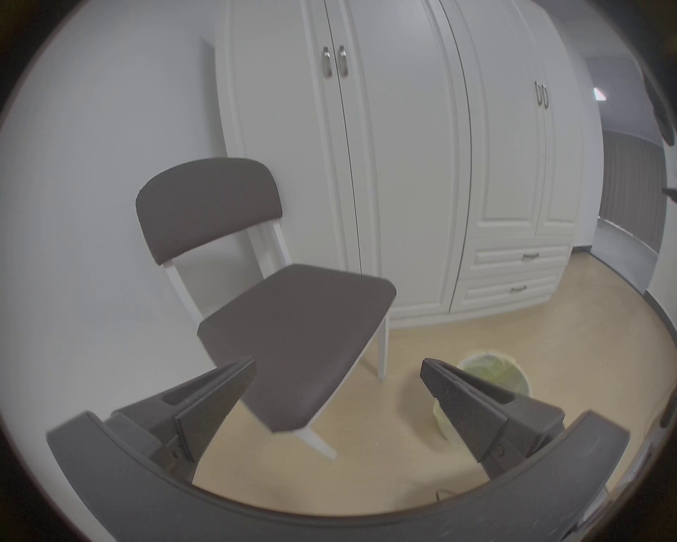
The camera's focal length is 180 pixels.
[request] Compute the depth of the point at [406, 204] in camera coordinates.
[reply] 552 millimetres
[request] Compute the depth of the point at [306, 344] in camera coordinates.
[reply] 303 millimetres
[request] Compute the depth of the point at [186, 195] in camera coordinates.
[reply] 325 millimetres
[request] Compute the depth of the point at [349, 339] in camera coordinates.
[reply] 302 millimetres
